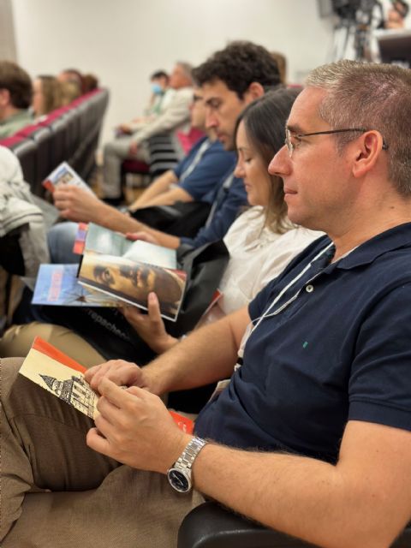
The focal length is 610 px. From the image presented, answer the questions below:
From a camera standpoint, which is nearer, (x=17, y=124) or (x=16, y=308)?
(x=16, y=308)

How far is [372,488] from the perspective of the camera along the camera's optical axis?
0.77 meters

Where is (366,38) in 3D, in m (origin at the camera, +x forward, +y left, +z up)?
(7.36, -1.93, 2.81)

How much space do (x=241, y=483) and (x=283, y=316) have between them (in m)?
0.35

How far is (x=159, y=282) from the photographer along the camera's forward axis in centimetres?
159

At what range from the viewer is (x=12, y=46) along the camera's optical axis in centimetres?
910

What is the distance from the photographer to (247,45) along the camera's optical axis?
2420 millimetres

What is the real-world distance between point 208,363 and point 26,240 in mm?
797

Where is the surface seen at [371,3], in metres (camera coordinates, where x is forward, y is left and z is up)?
(7.20, -1.94, 3.16)

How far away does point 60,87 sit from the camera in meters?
5.92

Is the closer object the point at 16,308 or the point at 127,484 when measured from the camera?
the point at 127,484

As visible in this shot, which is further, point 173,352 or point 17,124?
point 17,124

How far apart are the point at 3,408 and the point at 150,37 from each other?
9797mm

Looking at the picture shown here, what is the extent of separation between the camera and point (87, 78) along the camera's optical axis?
848 centimetres

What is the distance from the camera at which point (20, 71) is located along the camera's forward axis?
3.88 meters

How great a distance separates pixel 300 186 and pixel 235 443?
1.55 ft

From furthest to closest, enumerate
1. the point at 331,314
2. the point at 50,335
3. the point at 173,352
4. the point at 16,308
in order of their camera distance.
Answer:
the point at 16,308
the point at 50,335
the point at 173,352
the point at 331,314

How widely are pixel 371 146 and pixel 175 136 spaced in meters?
4.34

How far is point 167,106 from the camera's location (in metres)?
5.76

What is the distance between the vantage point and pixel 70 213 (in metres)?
2.34

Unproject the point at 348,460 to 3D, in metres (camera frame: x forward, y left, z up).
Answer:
(0.80, -0.19, -0.24)

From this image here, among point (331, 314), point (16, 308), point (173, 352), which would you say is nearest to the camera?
point (331, 314)

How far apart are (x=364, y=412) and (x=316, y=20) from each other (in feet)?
33.8
